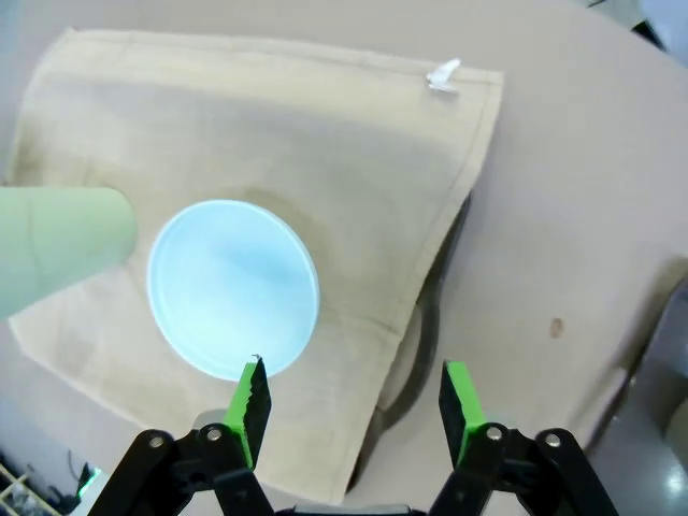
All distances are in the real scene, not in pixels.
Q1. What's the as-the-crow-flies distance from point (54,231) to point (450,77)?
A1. 11 inches.

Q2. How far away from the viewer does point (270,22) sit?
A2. 9 inches.

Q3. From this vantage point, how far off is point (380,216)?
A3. 10 inches.

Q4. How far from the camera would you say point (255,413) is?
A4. 5 inches.

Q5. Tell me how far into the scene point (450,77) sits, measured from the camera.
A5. 9 inches.

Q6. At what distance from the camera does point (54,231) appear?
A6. 8 inches.

